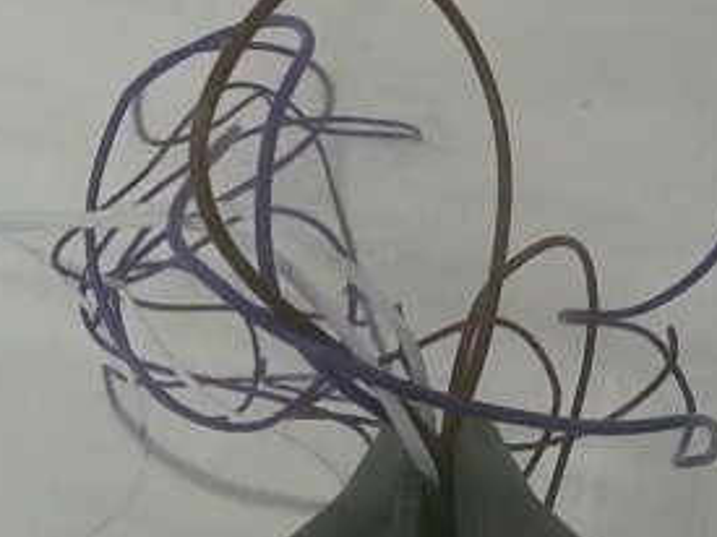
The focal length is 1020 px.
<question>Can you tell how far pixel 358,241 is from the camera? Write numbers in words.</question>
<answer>three hundred seventy-three millimetres</answer>
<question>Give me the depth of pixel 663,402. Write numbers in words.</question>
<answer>three hundred twenty-eight millimetres</answer>
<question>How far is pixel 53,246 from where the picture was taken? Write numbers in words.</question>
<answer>four hundred fifteen millimetres</answer>
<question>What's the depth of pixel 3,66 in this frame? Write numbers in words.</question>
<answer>four hundred thirty-seven millimetres</answer>
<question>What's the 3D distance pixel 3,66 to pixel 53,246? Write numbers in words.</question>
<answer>eighty-one millimetres</answer>
